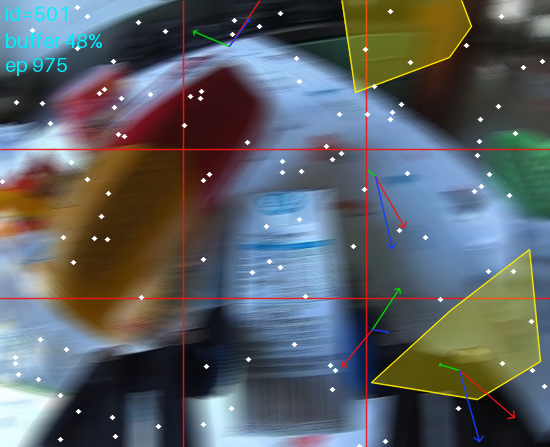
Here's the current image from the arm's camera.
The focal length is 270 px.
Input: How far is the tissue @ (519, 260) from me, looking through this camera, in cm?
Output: 15.1 cm.
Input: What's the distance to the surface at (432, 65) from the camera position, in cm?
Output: 81.5 cm.
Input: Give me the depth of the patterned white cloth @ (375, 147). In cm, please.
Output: 23.8 cm.
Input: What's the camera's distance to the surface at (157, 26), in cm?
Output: 62.1 cm.
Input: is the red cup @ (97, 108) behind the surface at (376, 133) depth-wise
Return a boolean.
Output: False
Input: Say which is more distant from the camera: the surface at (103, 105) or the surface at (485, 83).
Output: The surface at (485, 83).
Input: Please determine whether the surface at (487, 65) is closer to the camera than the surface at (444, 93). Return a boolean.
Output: False
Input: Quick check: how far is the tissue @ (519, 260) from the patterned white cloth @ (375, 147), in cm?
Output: 17.2 cm.
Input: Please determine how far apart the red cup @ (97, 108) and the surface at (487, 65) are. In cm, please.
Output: 454.5 cm.
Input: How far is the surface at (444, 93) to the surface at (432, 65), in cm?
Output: 13.6 cm.
